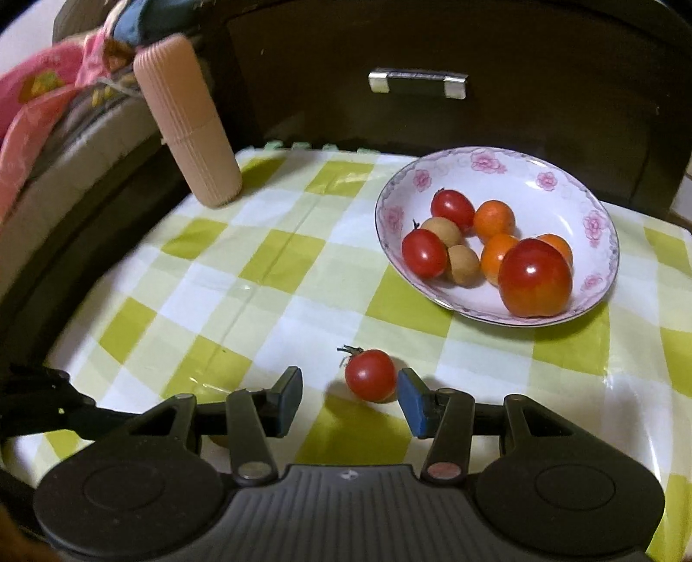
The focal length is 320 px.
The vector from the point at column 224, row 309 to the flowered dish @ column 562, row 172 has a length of 298 millimetres.
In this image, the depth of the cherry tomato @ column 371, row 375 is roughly 165 millimetres.
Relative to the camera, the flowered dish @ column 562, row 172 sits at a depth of 212 millimetres.
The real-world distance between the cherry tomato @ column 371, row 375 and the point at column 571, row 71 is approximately 284 millimetres.
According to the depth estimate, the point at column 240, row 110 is 360 millimetres from the camera.
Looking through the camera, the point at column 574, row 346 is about 167 millimetres away.
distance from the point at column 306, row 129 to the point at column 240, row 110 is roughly 108 millimetres
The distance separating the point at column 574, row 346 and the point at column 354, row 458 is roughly 151 millimetres.
